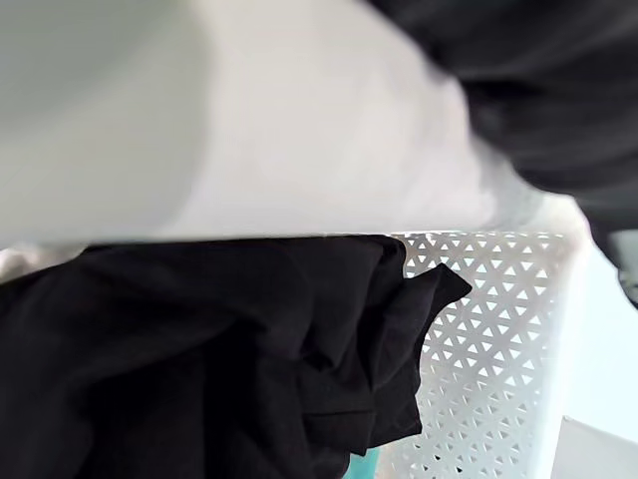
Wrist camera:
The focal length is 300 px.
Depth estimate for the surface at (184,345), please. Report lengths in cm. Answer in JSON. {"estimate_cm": 7.5}
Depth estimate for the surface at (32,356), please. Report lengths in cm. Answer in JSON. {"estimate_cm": 6.1}
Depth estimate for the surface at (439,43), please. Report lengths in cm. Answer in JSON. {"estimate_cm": 4.6}
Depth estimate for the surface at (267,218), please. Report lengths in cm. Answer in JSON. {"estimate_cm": 5.8}
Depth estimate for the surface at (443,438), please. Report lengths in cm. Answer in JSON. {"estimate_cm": 21.7}
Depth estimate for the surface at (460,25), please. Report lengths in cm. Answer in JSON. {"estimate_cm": 4.1}
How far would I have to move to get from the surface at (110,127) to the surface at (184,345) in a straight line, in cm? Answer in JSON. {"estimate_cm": 5.4}
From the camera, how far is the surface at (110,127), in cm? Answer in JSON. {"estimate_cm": 3.9}
